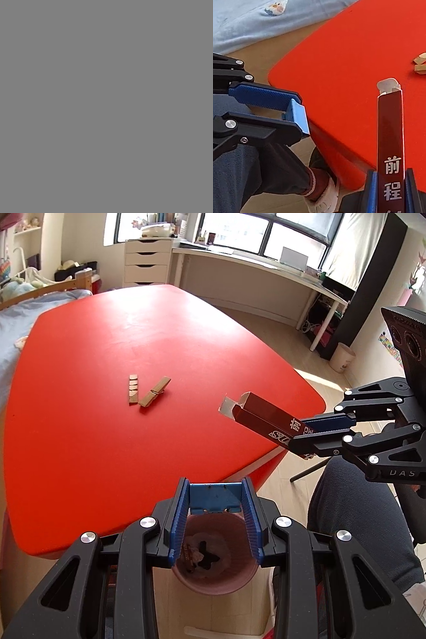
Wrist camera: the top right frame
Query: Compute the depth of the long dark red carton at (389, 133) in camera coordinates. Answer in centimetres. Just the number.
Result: 12.3
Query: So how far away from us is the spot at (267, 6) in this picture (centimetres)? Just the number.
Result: 72.8
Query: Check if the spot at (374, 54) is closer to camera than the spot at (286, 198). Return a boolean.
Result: true
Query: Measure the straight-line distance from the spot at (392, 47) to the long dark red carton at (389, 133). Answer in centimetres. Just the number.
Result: 21.4
